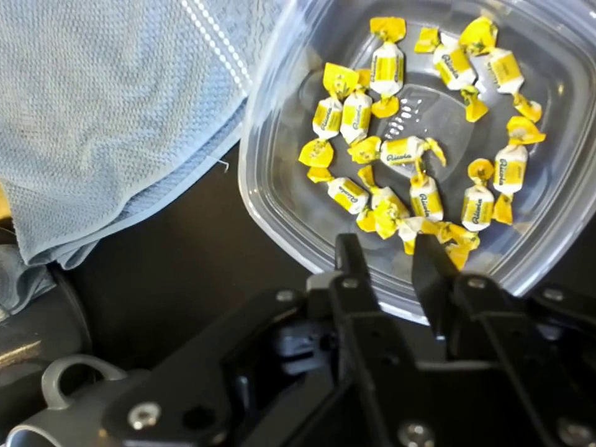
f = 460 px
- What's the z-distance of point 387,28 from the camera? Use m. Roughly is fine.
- About 0.25 m.
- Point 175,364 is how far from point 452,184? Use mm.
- 211 mm or so.
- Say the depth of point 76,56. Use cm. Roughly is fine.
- It's 35 cm away.
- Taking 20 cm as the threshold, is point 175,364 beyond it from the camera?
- no
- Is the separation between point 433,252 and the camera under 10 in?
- yes
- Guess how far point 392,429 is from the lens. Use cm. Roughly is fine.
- Estimated at 7 cm.
